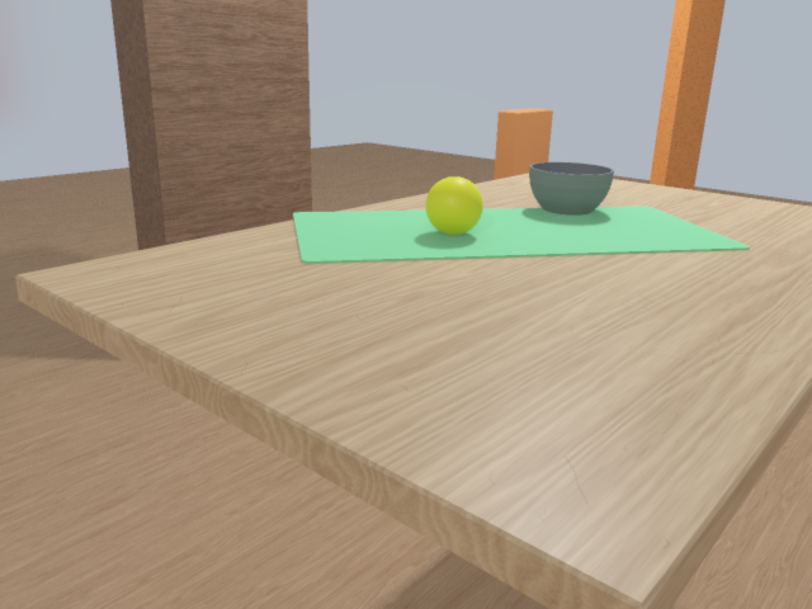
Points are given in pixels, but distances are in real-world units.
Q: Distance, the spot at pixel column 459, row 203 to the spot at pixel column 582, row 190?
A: 0.215 meters
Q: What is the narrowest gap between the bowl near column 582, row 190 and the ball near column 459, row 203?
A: 0.140 meters
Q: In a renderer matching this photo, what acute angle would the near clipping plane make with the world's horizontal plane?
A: 70 degrees
